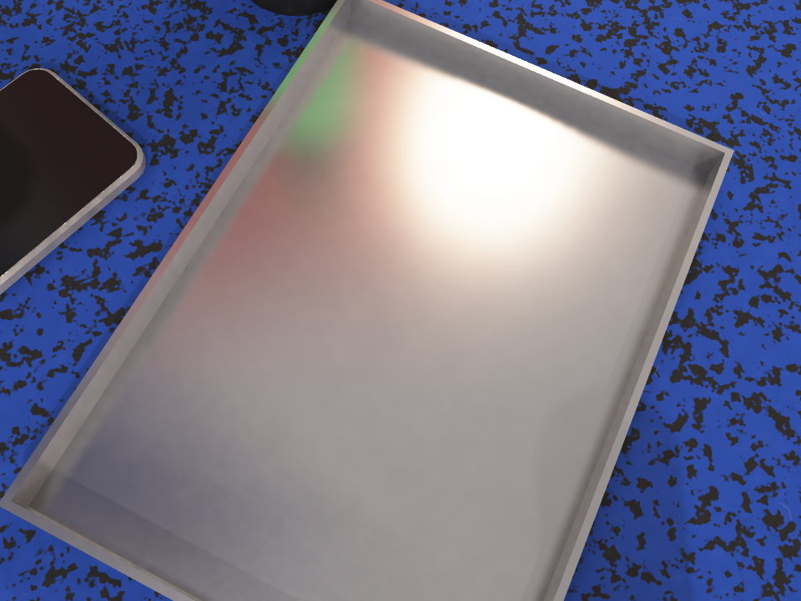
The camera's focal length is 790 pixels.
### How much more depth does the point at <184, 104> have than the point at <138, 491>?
6.6 centimetres

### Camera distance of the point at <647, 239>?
33.8 centimetres

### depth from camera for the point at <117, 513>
28.5 centimetres

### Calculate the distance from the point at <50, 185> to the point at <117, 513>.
13.8 centimetres

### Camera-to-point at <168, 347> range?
30.9 centimetres

